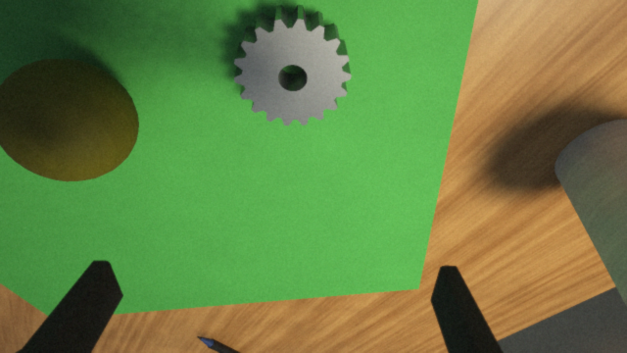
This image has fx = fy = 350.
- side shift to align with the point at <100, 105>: 3.2 in to the left
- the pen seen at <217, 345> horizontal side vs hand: Left
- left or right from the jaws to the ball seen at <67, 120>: Left
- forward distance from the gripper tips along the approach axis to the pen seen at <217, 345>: 7.0 in
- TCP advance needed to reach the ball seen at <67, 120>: 2.4 in
